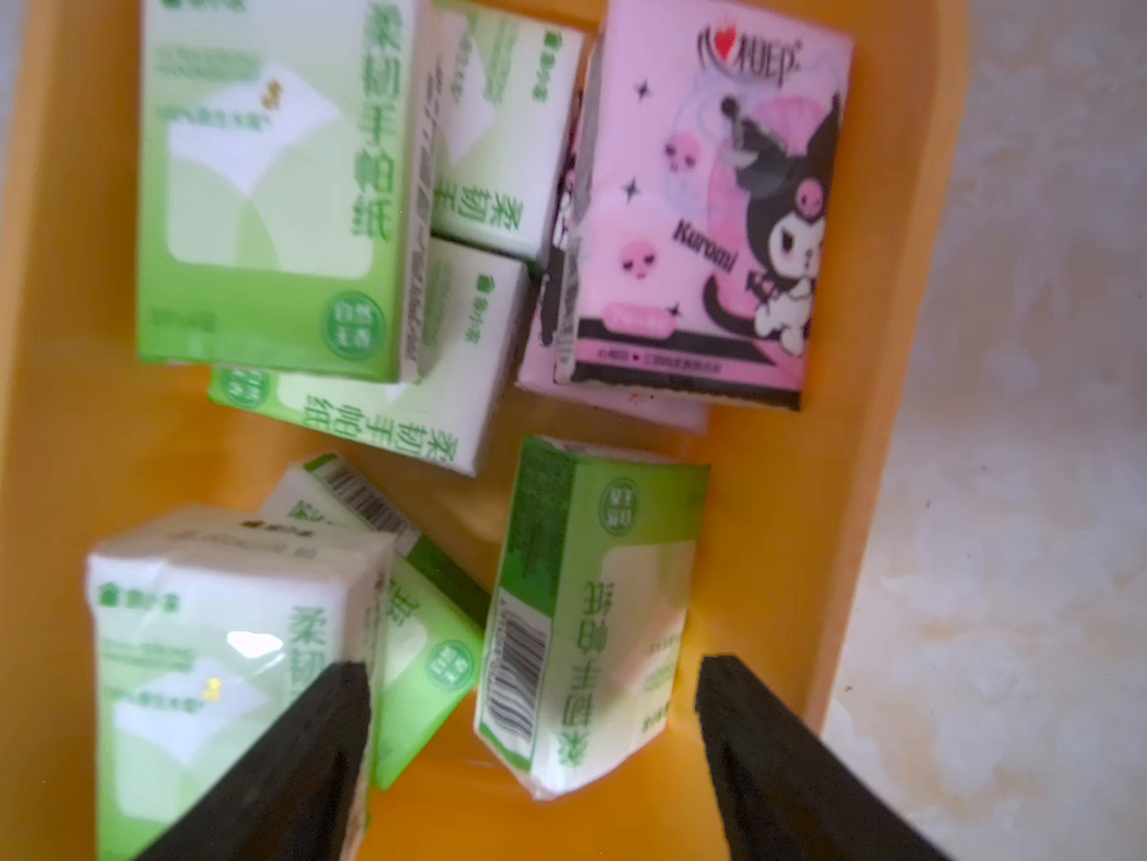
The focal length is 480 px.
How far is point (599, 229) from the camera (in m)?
0.10
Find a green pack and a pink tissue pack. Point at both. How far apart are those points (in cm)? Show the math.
Green pack: pixel (591, 593), depth ≈ 11.3 cm
Pink tissue pack: pixel (711, 120), depth ≈ 9.7 cm
Offset in the image plane ≈ 9.6 cm
Depth offset = 11.3 - 9.7 = 1.6 cm
Total distance = √(offset in the image plane² + depth offset²) = √(9.6² + 1.6²) = 9.7 cm
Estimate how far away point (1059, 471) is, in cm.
16.4
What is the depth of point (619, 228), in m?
0.10
